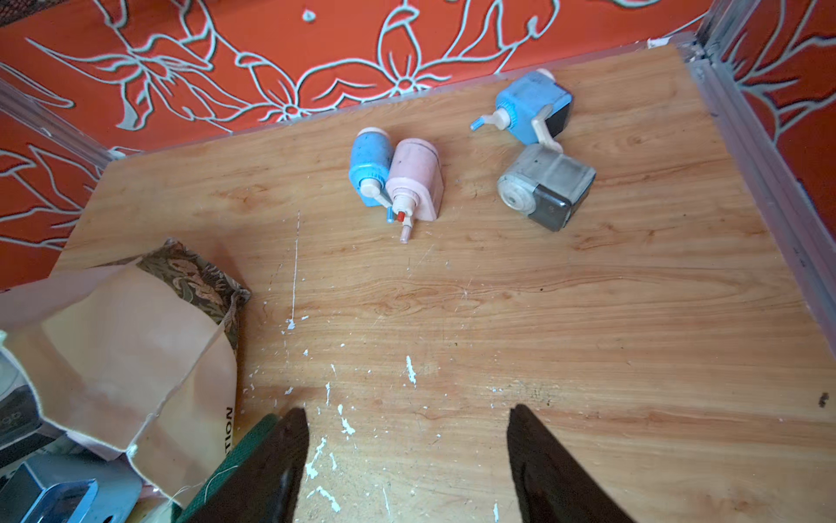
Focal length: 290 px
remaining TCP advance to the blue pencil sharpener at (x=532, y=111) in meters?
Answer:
approx. 0.335m
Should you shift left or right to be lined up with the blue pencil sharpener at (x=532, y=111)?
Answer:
right
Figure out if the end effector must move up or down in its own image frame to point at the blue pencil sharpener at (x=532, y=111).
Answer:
up
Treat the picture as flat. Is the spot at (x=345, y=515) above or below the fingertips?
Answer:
below
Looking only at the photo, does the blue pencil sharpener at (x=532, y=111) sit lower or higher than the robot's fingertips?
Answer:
higher
